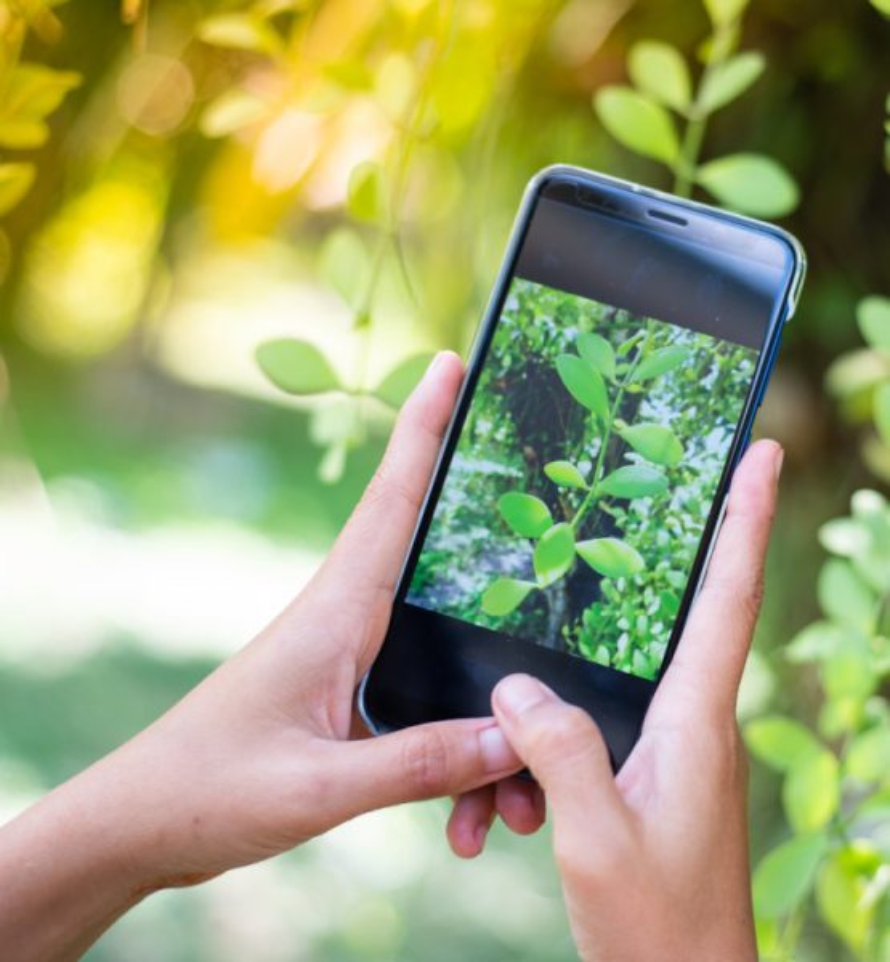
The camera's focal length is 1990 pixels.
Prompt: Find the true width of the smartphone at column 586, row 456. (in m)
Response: 0.071 metres

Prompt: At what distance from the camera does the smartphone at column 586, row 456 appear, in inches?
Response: 19.8 inches

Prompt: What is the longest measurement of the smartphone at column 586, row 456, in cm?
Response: 14.0 centimetres

